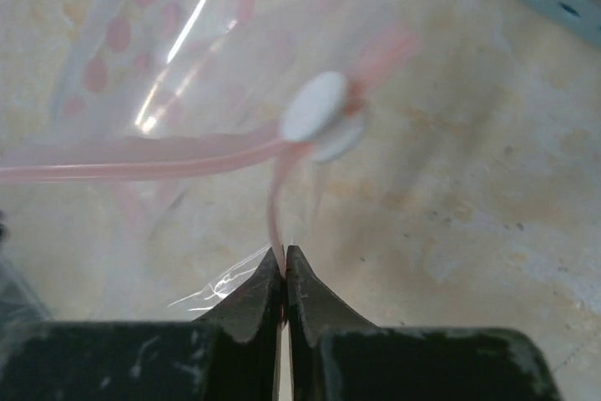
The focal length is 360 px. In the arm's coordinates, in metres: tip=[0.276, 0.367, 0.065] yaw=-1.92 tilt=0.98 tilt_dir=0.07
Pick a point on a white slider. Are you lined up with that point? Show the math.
White slider: at (317, 113)
Going straight down, the gripper lands at: (335, 241)
Gap right in the picture ≈ -0.008 m
Gap up in the picture ≈ 0.067 m
Picture right, in the arm's axes = (cos(yaw), sin(yaw)) = (cos(-1.92), sin(-1.92)) = (-0.342, -0.940)
Picture up, in the arm's axes = (-sin(yaw), cos(yaw)) = (0.940, -0.342)
Move = gap right * picture right + gap up * picture up = -0.008 * (-0.342, -0.940) + 0.067 * (0.940, -0.342) = (0.066, -0.015) m
New position = tip + move = (0.276, 0.367) + (0.066, -0.015) = (0.342, 0.352) m
Distance to move = sqrt(0.066^2 + (-0.015)^2) = 0.068 m
Lined up (within 0.02 m)? 0.068 >= 0.02, so no
